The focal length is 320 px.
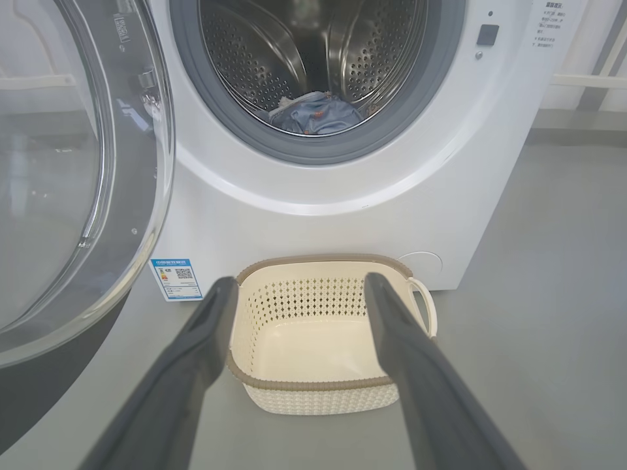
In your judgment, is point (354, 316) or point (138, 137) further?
point (354, 316)

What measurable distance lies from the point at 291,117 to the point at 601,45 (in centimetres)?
134.1

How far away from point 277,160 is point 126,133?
202 mm

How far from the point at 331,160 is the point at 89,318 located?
1.086 feet

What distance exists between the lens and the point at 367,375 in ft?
1.60

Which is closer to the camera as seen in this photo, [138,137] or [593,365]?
[138,137]

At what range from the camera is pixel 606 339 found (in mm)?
534

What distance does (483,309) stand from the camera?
583 mm

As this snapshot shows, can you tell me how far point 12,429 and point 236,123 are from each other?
13.50 inches

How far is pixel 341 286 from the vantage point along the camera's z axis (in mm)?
534

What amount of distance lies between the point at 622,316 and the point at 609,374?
0.507 feet

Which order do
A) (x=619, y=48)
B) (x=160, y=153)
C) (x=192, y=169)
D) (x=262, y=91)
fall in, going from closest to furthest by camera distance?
(x=160, y=153) → (x=192, y=169) → (x=262, y=91) → (x=619, y=48)

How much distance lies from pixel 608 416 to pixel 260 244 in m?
0.56

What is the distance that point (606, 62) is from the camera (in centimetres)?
112.8

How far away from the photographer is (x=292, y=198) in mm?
459

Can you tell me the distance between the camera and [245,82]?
0.61m

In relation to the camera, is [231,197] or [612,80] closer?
[231,197]

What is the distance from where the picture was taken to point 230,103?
371mm

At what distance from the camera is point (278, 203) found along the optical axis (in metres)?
0.46

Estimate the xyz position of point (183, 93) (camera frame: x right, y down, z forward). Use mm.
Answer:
(-148, -163, 355)

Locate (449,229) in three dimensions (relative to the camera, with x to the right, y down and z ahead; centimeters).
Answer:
(21.5, -0.8, 49.9)

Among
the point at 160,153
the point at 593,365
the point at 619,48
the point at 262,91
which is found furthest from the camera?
the point at 619,48

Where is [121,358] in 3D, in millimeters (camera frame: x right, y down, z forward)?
(-307, 199, 501)
